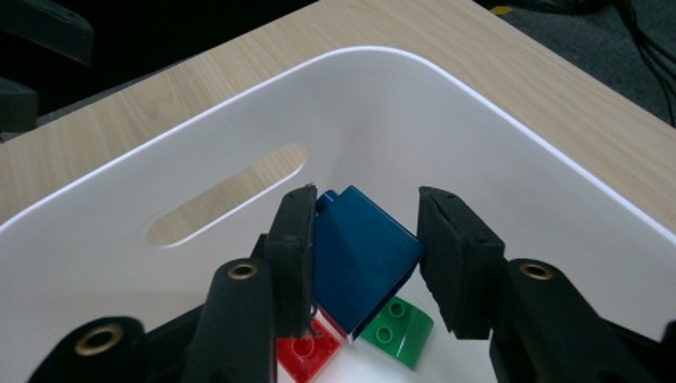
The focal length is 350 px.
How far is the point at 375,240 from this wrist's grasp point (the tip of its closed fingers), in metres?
0.018

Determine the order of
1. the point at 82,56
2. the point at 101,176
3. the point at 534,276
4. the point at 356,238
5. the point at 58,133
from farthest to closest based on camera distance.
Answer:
1. the point at 58,133
2. the point at 82,56
3. the point at 101,176
4. the point at 356,238
5. the point at 534,276

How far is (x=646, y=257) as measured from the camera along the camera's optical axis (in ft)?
0.338

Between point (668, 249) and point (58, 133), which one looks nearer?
point (668, 249)

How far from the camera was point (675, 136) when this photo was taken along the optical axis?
28.8 centimetres

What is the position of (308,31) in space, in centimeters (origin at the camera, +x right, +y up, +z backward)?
(-3.2, 17.7, -38.2)

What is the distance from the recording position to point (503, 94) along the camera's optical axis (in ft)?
1.049

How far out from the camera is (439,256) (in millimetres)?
86

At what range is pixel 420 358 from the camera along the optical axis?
0.695ft

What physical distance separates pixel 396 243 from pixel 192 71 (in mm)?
345

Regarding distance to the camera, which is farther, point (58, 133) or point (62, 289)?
point (58, 133)

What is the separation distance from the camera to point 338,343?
0.653 feet

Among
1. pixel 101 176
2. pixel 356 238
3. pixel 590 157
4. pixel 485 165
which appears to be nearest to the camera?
pixel 356 238

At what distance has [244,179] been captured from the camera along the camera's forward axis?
290mm

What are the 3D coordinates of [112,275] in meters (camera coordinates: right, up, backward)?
(-0.100, -0.037, -0.152)

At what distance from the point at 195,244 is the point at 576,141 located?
0.305 meters

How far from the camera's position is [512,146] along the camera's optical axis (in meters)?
0.123

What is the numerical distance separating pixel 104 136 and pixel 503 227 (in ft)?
1.136

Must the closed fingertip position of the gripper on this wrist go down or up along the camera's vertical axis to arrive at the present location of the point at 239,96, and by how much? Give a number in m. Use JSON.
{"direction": "up", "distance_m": 0.042}

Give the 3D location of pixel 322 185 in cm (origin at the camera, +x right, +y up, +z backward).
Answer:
(-0.9, 0.3, -20.7)

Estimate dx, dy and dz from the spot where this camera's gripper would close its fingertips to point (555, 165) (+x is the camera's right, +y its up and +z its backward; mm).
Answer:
(62, 15, 0)

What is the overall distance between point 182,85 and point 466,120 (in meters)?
0.311

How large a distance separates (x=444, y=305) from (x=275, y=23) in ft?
1.282

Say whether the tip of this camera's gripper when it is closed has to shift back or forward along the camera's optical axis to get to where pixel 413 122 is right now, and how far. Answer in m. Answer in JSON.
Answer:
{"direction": "forward", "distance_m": 0.046}

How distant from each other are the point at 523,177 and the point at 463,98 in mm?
37

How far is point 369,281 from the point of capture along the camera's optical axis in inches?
3.57

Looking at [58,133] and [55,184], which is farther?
[58,133]
